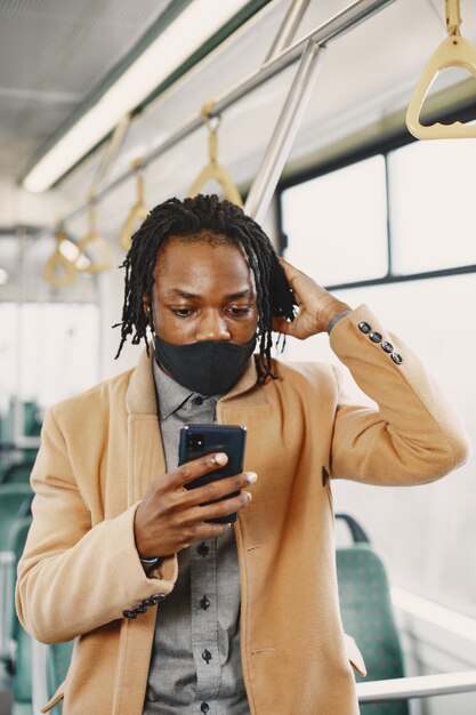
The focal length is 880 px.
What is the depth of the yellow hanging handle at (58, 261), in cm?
450.8
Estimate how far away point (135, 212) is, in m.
3.113
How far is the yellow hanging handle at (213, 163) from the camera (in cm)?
233.2
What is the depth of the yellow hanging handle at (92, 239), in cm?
394.7
